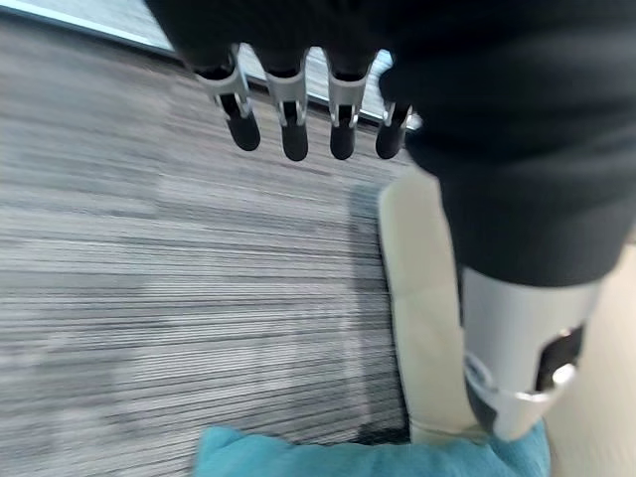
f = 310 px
### How big is the depth gap between pixel x=282, y=261 and pixel x=471, y=148?
523 mm

### Say the depth of pixel x=543, y=312.
68 mm

### quick check: pixel x=75, y=295 or pixel x=163, y=105 closer to cam?
pixel x=75, y=295

### What's the camera depth reading for pixel x=353, y=411?
540 mm

### distance camera pixel x=246, y=422
449 mm

### I need the actual distance from pixel x=282, y=261 to pixel x=75, y=295, not the on-screen one.
305 mm

